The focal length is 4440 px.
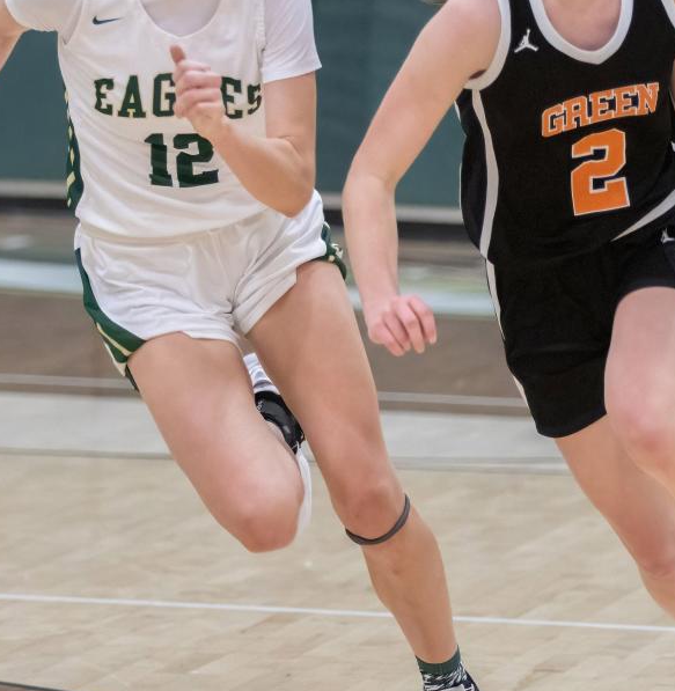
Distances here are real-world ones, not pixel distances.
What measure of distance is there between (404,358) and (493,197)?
10.5 m

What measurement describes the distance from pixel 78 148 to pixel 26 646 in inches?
64.3

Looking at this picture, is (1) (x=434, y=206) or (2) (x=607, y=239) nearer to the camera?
(2) (x=607, y=239)

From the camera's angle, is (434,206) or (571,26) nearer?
(571,26)

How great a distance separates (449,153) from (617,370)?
2028cm

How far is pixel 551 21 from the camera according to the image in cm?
752

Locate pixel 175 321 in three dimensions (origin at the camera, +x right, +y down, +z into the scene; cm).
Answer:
(-29, -4, 792)

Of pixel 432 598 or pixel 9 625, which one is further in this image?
pixel 9 625

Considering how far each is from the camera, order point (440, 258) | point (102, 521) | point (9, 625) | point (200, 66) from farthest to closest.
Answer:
point (440, 258) → point (102, 521) → point (9, 625) → point (200, 66)

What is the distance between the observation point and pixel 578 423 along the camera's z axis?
765 centimetres

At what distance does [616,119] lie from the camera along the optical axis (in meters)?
7.58

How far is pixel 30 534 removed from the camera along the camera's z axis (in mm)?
11699

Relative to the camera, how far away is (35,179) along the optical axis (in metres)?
28.9

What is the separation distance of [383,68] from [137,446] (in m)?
13.9

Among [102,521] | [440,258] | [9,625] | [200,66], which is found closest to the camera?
[200,66]

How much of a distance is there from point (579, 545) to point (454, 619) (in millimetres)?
1504

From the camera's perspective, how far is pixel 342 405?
304 inches

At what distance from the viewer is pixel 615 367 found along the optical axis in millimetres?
7328

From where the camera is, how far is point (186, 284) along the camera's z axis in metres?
8.06

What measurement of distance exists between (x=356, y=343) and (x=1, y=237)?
18600mm

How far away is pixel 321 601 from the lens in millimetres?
10471

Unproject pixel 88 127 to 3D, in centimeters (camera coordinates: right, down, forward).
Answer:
(-46, -40, 815)

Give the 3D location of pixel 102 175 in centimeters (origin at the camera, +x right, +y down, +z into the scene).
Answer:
(-43, -31, 813)
